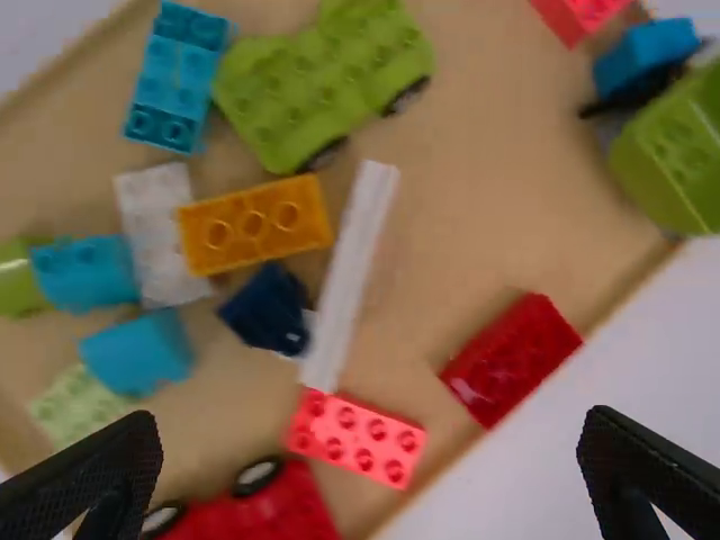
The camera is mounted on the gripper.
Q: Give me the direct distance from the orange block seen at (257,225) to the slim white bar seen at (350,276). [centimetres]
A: They're about 5 cm apart.
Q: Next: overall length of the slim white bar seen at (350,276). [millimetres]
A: Probably 96 mm.
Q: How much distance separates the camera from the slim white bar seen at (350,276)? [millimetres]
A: Roughly 183 mm.
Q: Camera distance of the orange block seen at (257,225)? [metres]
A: Looks like 0.20 m.
